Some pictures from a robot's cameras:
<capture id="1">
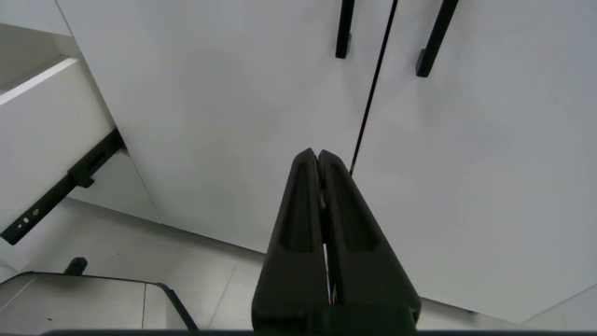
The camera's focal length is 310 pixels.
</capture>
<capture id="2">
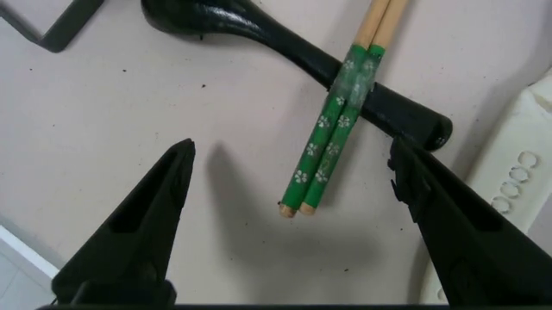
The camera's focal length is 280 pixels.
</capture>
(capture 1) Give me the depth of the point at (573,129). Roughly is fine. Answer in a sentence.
The point at (573,129) appears at a camera distance of 31 centimetres.
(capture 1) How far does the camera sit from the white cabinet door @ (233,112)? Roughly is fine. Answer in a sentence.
The range from the camera to the white cabinet door @ (233,112) is 41 centimetres.
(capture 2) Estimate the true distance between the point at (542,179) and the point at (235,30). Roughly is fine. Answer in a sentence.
From the point at (542,179) to the point at (235,30) it is 15 centimetres.
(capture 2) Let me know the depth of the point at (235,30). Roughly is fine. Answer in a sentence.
The camera is separated from the point at (235,30) by 14 centimetres.
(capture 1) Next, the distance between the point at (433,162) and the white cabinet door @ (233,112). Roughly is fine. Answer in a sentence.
The direct distance between the point at (433,162) and the white cabinet door @ (233,112) works out to 27 centimetres.
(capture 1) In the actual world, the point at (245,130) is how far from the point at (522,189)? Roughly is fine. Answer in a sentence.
The actual distance between the point at (245,130) and the point at (522,189) is close to 37 centimetres.
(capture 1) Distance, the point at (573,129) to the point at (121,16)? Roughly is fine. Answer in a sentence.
Measured point to point, the point at (573,129) and the point at (121,16) are 52 centimetres apart.
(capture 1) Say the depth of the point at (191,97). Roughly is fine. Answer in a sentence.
Along the camera's viewing axis, the point at (191,97) is 41 centimetres out.
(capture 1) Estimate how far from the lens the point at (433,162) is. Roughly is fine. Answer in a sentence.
Relative to the camera, the point at (433,162) sits at a depth of 38 centimetres.
